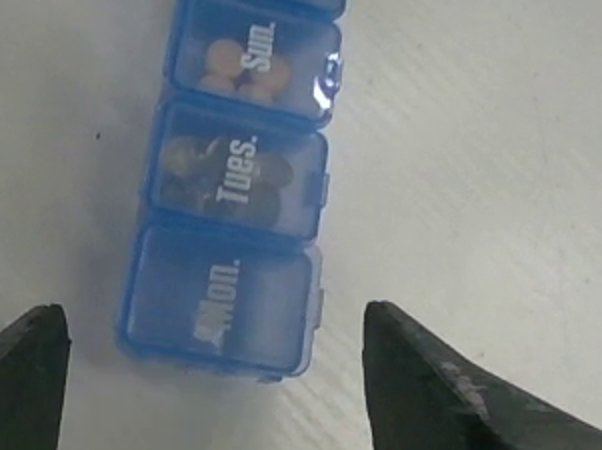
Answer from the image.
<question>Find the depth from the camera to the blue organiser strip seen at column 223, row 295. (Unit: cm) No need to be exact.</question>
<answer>16 centimetres</answer>
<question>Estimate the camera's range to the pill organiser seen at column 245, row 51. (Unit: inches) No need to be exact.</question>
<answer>7 inches</answer>
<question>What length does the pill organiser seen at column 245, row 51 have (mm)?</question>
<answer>40 millimetres</answer>
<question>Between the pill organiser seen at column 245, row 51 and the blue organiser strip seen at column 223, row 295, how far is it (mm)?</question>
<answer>57 millimetres</answer>
